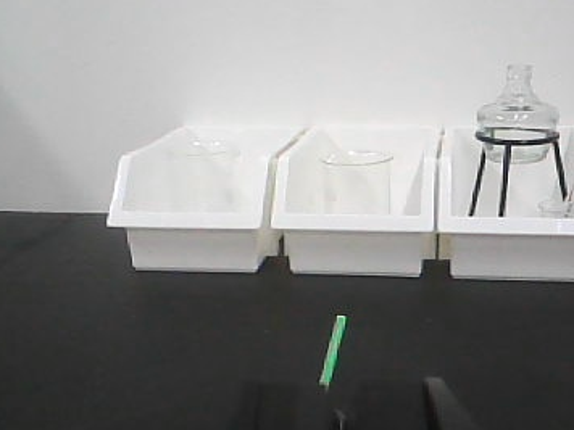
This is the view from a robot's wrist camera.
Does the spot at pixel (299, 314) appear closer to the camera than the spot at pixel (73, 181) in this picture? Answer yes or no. yes
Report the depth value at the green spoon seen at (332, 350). 60.6 cm.
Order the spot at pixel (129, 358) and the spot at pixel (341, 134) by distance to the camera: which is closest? It's the spot at pixel (129, 358).
